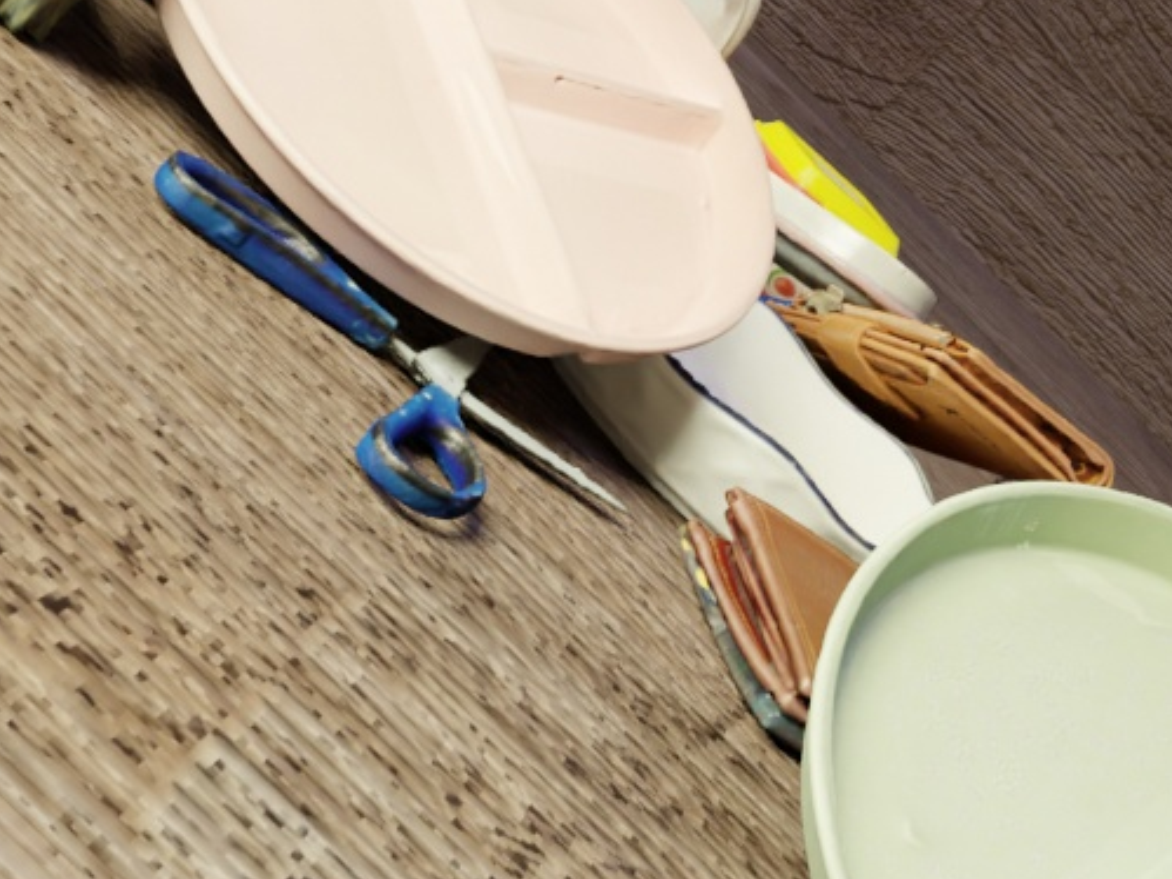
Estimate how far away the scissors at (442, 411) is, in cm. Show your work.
Opposite edges: (159, 166), (625, 515)
Actual size across the line of sight ≈ 15.6 cm
Size in the image = √((625 - 159)² + (515 - 166)²) = 582 px
Focal length ≈ 2160 px
Distance from the camera = focal length × actual size / size in the image = 2160 × 15.6 / 582 = 57.9 cm
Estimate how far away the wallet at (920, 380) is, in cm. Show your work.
Opposite edges: (767, 302), (1114, 476)
Actual size across the line of sight ≈ 15.8 cm
Size in the image = √((1114 - 767)² + (476 - 302)²) = 388 px
Distance from the camera = focal length × actual size / size in the image = 2160 × 15.8 / 388 = 88.0 cm
